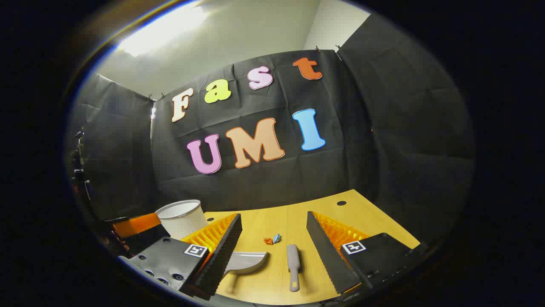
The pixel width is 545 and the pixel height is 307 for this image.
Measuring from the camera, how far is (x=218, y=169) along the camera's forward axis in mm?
834

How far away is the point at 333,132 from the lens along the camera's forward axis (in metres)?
0.732

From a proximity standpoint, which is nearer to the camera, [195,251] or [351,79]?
[195,251]

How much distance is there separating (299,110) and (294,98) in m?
0.093

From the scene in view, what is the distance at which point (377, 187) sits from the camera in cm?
72.9

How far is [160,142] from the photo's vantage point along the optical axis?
0.883 meters

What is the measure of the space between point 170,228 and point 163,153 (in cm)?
87.2

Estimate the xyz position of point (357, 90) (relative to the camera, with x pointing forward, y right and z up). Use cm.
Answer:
(67.0, 58.7, 57.8)

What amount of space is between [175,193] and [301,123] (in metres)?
1.065

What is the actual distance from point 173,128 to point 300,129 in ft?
3.044

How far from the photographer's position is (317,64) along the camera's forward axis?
0.695 meters

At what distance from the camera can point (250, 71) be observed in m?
0.752

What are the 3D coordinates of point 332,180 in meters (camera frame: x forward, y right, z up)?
(0.761, 0.369, -0.090)

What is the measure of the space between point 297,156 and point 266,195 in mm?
317

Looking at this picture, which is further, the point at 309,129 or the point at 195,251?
the point at 309,129

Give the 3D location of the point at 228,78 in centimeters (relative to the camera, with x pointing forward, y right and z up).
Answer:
(77.6, -28.4, 70.8)

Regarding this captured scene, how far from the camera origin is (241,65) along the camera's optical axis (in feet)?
2.485

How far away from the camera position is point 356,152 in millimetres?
726

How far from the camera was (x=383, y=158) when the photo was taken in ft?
2.195

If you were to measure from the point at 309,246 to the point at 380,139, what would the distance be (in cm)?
79.1

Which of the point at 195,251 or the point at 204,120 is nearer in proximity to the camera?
the point at 195,251
